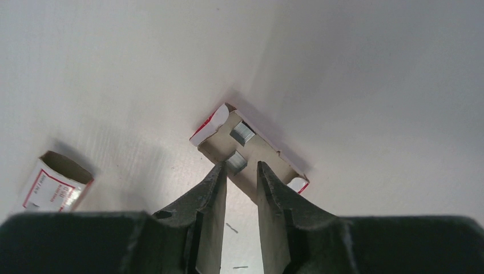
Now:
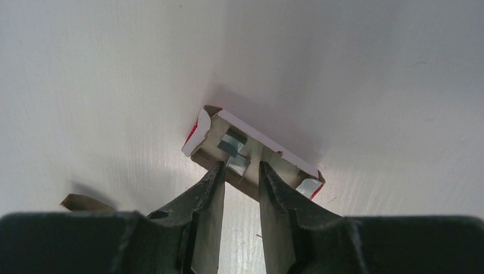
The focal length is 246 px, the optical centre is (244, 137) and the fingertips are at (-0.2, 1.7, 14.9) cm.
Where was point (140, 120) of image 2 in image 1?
[148, 95]
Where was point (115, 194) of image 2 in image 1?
[97, 160]
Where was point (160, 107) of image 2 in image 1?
[172, 89]
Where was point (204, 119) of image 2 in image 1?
[222, 113]
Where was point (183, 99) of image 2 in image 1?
[197, 87]
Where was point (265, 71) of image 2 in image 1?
[275, 83]
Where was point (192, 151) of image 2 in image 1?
[200, 142]
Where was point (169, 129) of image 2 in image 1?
[174, 111]
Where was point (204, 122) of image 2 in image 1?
[220, 116]
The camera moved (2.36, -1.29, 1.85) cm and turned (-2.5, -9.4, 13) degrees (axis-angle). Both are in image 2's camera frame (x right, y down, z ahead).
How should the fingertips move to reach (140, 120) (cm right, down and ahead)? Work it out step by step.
In image 1: (148, 95)
Lens distortion: small
Without the rotation = (148, 95) rotated by (2.5, 9.4, -13) degrees = (184, 104)
Shift in x = 184 - 140 = 44 px
Pixels from centre = 184 - 244 = -60 px
Depth = (focal length * move right - pixels from centre * move ahead) / shift = (246 * 2.36 - (-60) * 1.85) / 44 = (580.56 - (-111)) / 44 = 691.56 / 44 = 15.7 cm
Right of the camera = (x - centre x) * depth / focal length = (140 - 244) * 15.7 / 246 = -6.6 cm
Down from the camera = (y - centre y) * depth / focal length = (120 - 137) * 15.7 / 246 = -1.1 cm
From the fingertips = (right, down, depth) - fingertips = (-6.6, -1.1, 15.7) - (-0.2, 1.7, 14.9) = (-6.4, -2.8, 0.8) cm
Between the fingers? no
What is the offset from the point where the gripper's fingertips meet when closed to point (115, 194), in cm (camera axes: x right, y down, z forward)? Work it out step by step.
In image 1: (97, 160)
Lens distortion: small
Without the rotation = (97, 160) rotated by (2.5, 9.4, -13) degrees = (154, 173)
Shift in x = 154 - 115 = 39 px
Pixels from centre = 154 - 244 = -90 px
Depth = (focal length * move right - pixels from centre * move ahead) / shift = (246 * 2.36 - (-90) * 1.85) / 39 = (580.56 - (-166.5)) / 39 = 747.06 / 39 = 19.2 cm
Right of the camera = (x - centre x) * depth / focal length = (115 - 244) * 19.2 / 246 = -10.1 cm
Down from the camera = (y - centre y) * depth / focal length = (194 - 137) * 19.2 / 246 = 4.4 cm
From the fingertips = (right, down, depth) - fingertips = (-10.1, 4.4, 19.2) - (-0.2, 1.7, 14.9) = (-9.9, 2.7, 4.3) cm
Between the fingers? no
